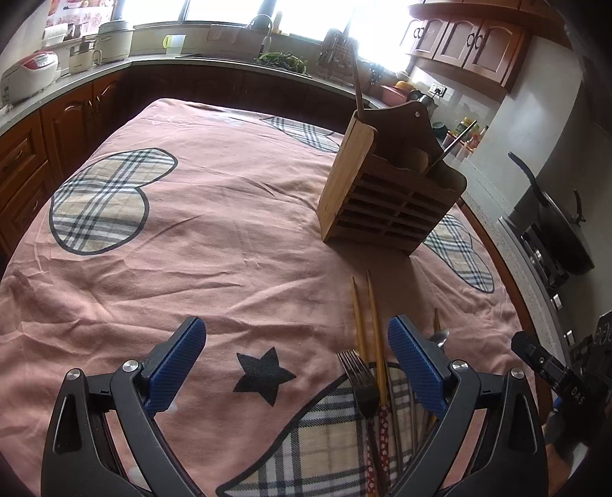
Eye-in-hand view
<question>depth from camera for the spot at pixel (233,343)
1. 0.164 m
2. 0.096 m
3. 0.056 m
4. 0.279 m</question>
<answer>1.</answer>
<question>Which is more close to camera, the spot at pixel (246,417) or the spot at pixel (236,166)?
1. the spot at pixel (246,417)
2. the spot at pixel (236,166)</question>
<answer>1.</answer>
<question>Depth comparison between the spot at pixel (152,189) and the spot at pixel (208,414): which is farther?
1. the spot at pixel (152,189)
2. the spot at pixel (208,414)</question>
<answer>1.</answer>
